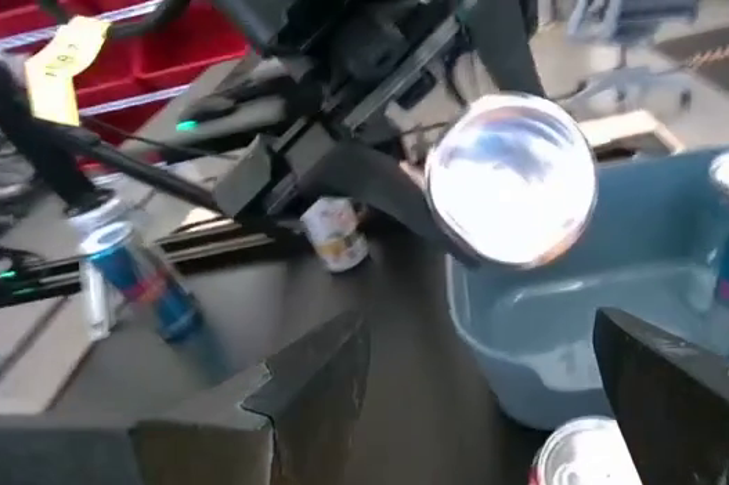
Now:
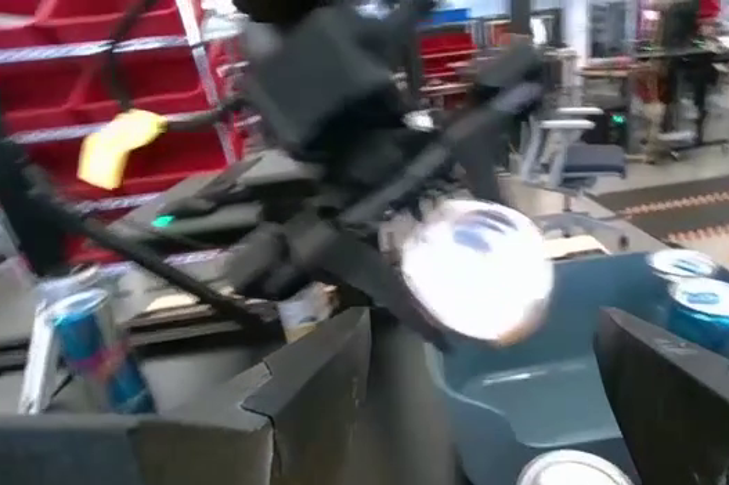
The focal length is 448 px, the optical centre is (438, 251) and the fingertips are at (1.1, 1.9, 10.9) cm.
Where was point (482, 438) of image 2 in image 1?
[509, 383]
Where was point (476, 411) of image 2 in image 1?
[498, 362]
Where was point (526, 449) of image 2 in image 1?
[555, 394]
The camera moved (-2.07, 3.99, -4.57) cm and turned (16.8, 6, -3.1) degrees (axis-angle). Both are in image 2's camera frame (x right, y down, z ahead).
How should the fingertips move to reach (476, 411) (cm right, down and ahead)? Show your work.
In image 1: (498, 362)
Lens distortion: small
Without the rotation = (498, 362) rotated by (-16.8, -6, 3.1) degrees = (444, 518)
Parallax in y = 518 - 411 = 107 px
Pixels from centre = 518 - 251 = 267 px
Depth = (focal length × move down - pixels from centre × move ahead) / parallax = (448 × 3.99 - 267 × (-4.57)) / 107 = (1787.52 - (-1220.19)) / 107 = 3007.71 / 107 = 28.1 cm
Right of the camera = (x - centre x) × depth / focal length = (476 - 438) × 28.1 / 448 = 2.4 cm
Down from the camera = (y - centre y) × depth / focal length = (411 - 251) × 28.1 / 448 = 10.0 cm
Offset = (right, down, depth) - fingertips = (2.4, 10.0, 28.1) - (1.1, 1.9, 10.9) = (1.3, 8.1, 17.2) cm
Would closing now pinch that exact spot? no
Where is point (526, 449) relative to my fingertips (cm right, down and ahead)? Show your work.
In image 1: (555, 394)
Lens distortion: small
Without the rotation = (555, 394) rotated by (-16.8, -6, 3.1) degrees = (507, 559)
Parallax in y = 559 - 449 = 110 px
Pixels from centre = 559 - 251 = 308 px
Depth = (focal length × move down - pixels from centre × move ahead) / parallax = (448 × 3.99 - 308 × (-4.57)) / 110 = (1787.52 - (-1407.56)) / 110 = 3195.08 / 110 = 29.0 cm
Right of the camera = (x - centre x) × depth / focal length = (526 - 438) × 29.0 / 448 = 5.7 cm
Down from the camera = (y - centre y) × depth / focal length = (449 - 251) × 29.0 / 448 = 12.8 cm
Offset = (right, down, depth) - fingertips = (5.7, 12.8, 29.0) - (1.1, 1.9, 10.9) = (4.6, 10.9, 18.1) cm
Would closing now pinch that exact spot? no
